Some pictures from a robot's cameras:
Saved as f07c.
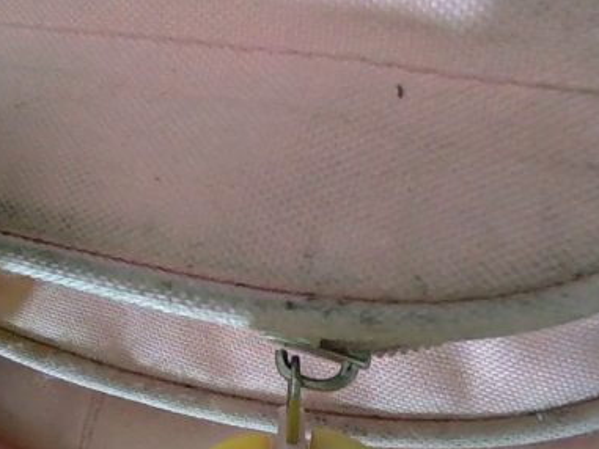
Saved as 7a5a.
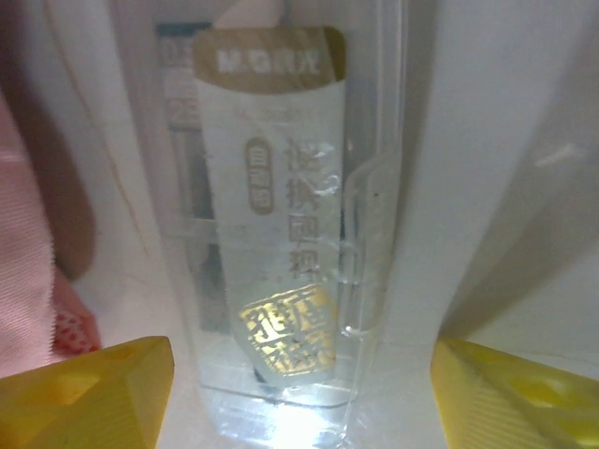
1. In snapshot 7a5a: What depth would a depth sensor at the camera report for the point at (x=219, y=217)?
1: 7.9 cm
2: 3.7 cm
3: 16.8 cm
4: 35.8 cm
1
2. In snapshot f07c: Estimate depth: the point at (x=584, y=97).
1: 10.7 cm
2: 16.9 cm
1
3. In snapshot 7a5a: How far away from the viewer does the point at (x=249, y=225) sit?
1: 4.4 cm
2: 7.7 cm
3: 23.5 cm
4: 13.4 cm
2
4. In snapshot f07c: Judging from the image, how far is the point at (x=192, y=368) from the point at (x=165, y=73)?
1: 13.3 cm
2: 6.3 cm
2
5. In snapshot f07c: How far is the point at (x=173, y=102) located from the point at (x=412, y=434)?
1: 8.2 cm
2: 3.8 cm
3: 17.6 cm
1
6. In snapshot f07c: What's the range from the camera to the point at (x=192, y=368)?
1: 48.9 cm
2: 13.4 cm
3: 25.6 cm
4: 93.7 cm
2
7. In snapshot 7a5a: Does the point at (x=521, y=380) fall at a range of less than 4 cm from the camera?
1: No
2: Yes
1
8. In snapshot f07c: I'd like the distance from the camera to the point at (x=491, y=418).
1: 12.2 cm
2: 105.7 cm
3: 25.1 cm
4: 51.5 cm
1
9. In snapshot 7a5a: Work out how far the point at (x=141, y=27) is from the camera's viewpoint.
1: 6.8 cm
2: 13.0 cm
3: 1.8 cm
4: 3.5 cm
1
